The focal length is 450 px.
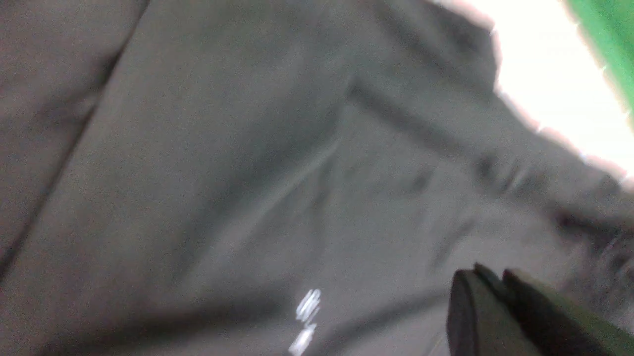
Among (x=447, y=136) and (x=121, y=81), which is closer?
(x=121, y=81)

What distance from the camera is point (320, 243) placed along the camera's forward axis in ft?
1.022

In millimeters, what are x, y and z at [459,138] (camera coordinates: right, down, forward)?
(108, -38, 364)

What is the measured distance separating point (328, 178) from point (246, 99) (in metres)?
0.077

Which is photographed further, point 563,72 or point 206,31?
point 563,72

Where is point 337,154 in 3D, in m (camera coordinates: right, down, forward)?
(0.008, -0.022, 0.317)

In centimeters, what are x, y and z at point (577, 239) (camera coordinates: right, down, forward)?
(22.6, 4.8, 40.5)

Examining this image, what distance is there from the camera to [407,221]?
341 millimetres

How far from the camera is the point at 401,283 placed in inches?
13.31

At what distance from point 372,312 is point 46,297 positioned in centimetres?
20.6

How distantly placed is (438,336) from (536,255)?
0.118 metres

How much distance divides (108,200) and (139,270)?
0.045 meters

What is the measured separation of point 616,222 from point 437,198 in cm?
19.6

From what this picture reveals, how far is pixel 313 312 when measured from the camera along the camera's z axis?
1.013 feet

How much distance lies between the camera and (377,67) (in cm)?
33.4

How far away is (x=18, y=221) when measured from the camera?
0.807ft

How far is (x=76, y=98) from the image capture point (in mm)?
258

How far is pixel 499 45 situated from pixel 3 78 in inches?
14.08

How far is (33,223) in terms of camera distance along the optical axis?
24.9 cm

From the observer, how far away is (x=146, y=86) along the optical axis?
27.3 centimetres
